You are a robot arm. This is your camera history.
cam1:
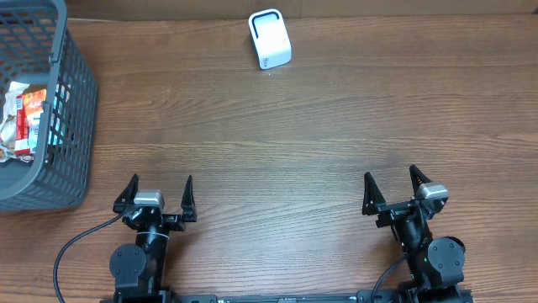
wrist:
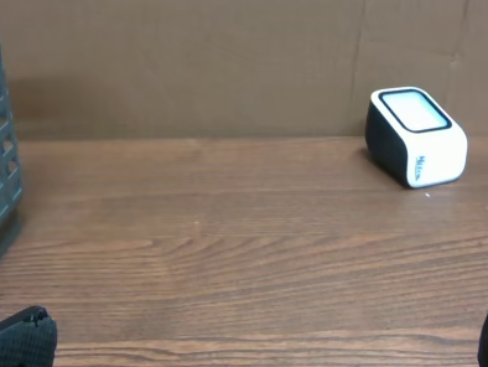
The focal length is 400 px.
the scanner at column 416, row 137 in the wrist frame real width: 122 mm
